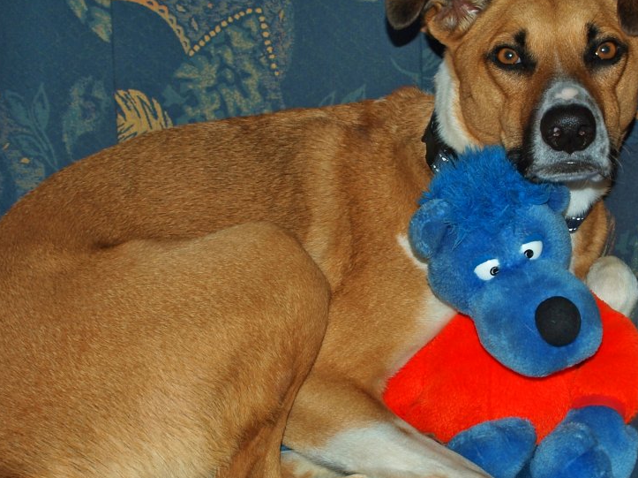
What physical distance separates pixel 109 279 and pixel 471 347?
3.31 ft

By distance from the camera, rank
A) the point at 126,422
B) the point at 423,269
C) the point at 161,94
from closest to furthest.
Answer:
the point at 126,422, the point at 423,269, the point at 161,94

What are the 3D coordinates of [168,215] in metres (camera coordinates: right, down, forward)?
(-0.47, -0.07, 2.77)

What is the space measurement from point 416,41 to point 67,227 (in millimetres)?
1398

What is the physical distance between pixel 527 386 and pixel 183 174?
1268 millimetres

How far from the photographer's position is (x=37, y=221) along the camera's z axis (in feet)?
8.63

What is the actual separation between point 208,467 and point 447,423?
68 centimetres

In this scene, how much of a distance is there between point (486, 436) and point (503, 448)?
0.19ft

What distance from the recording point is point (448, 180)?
2272 mm

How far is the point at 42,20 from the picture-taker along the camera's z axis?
3.08 metres

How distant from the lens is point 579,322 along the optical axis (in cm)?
209

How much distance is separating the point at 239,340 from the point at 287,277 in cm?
24

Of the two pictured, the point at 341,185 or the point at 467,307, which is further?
the point at 341,185

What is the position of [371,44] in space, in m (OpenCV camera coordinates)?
(0.18, -0.69, 3.12)

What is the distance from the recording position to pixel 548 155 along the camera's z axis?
2435 millimetres

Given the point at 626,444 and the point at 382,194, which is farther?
the point at 382,194

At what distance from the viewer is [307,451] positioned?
2.53 metres

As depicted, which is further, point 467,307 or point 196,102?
point 196,102

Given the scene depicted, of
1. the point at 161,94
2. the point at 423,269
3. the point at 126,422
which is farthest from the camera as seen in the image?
the point at 161,94

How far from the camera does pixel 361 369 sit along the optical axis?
8.54ft

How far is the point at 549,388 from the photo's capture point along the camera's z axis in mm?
2339

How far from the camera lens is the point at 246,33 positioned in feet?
10.1

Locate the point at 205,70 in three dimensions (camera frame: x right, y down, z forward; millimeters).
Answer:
(-400, -593, 3116)
